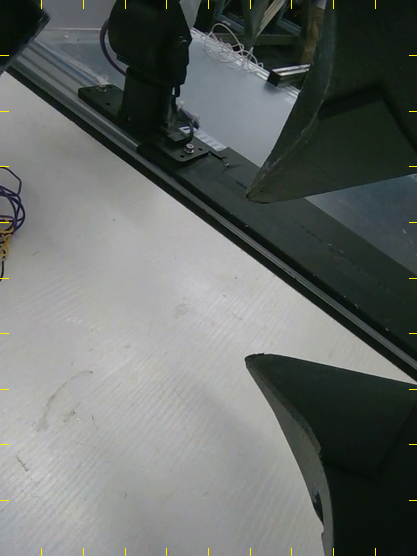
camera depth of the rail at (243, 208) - 42 centimeters
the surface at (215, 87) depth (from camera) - 66 centimeters
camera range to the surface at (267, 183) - 12 centimeters
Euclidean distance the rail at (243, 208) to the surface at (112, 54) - 42 centimeters
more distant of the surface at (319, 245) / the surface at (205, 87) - the surface at (205, 87)
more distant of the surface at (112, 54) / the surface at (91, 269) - the surface at (112, 54)
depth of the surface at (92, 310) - 27 centimeters
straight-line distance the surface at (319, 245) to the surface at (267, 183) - 32 centimeters
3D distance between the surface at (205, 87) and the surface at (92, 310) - 55 centimeters
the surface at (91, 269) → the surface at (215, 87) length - 53 centimeters
